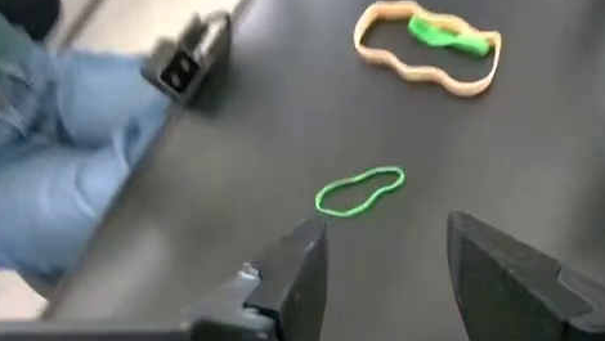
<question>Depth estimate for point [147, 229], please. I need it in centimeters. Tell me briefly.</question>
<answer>Somewhere near 42.5 centimetres.</answer>
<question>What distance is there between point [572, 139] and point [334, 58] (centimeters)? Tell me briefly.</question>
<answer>22.8 centimetres</answer>
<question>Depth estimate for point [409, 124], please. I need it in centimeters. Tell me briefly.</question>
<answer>I'd estimate 36.2 centimetres.</answer>
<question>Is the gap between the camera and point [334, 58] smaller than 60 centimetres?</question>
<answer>Yes.</answer>
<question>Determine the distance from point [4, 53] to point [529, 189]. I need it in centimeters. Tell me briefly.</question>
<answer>My estimate is 70.6 centimetres.</answer>
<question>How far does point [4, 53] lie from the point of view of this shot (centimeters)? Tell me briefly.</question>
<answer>63.3 centimetres, roughly.</answer>
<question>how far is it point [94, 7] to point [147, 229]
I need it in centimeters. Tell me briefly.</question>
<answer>Approximately 170.4 centimetres.</answer>
